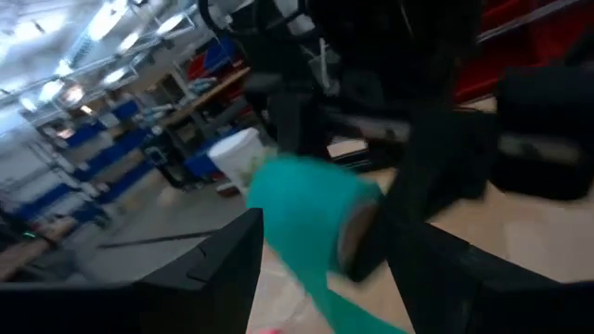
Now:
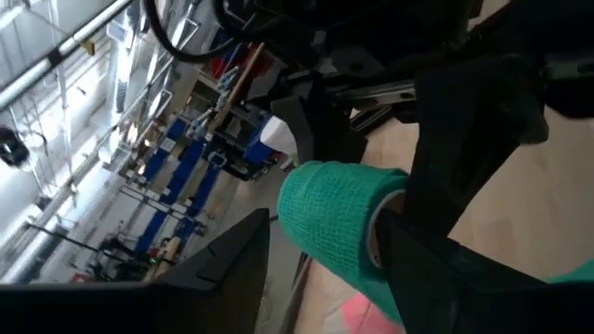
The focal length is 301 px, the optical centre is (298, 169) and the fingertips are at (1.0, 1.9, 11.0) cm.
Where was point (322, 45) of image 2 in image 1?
[336, 66]
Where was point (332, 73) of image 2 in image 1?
[330, 94]
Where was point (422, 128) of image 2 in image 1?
[404, 161]
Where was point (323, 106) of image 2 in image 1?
[313, 118]
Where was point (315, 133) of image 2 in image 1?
[304, 136]
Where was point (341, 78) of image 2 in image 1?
[338, 99]
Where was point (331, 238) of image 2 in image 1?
[305, 232]
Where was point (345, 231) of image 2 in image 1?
[321, 225]
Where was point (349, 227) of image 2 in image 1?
[326, 222]
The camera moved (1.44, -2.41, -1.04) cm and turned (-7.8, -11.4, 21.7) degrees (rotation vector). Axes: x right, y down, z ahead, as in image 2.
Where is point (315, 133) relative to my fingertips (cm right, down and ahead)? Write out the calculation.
Same point in image 1: (304, 136)
Lens distortion: small
Without the rotation = (304, 136) rotated by (7.8, 11.4, -21.7) degrees = (343, 82)
Shift in y = 82 - 133 = -51 px
Pixels from centre = 82 - 169 = -87 px
Depth = (focal length * move down - pixels from centre * move ahead) / shift = (301 * (-2.41) - (-87) * (-1.04)) / (-51) = (-725.41 - 90.48) / (-51) = -815.89 / (-51) = 16.0 cm
Right of the camera = (x - centre x) * depth / focal length = (315 - 298) * 16.0 / 301 = 0.9 cm
Down from the camera = (y - centre y) * depth / focal length = (133 - 169) * 16.0 / 301 = -1.9 cm
Offset = (right, down, depth) - fingertips = (0.9, -1.9, 16.0) - (1.0, 1.9, 11.0) = (-0.1, -3.8, 5.0) cm
Is that point where the fingertips would close? no
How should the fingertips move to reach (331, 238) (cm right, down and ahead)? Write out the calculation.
Same point in image 1: (305, 232)
Lens distortion: small
Without the rotation = (305, 232) rotated by (7.8, 11.4, -21.7) degrees = (380, 174)
Shift in y = 174 - 238 = -64 px
Pixels from centre = 174 - 169 = 5 px
Depth = (focal length * move down - pixels from centre * move ahead) / shift = (301 * (-2.41) - 5 * (-1.04)) / (-64) = (-725.41 - (-5.2)) / (-64) = -720.21 / (-64) = 11.3 cm
Right of the camera = (x - centre x) * depth / focal length = (331 - 298) * 11.3 / 301 = 1.2 cm
Down from the camera = (y - centre y) * depth / focal length = (238 - 169) * 11.3 / 301 = 2.6 cm
Offset = (right, down, depth) - fingertips = (1.2, 2.6, 11.3) - (1.0, 1.9, 11.0) = (0.2, 0.7, 0.3) cm
Is that point where the fingertips would close? yes
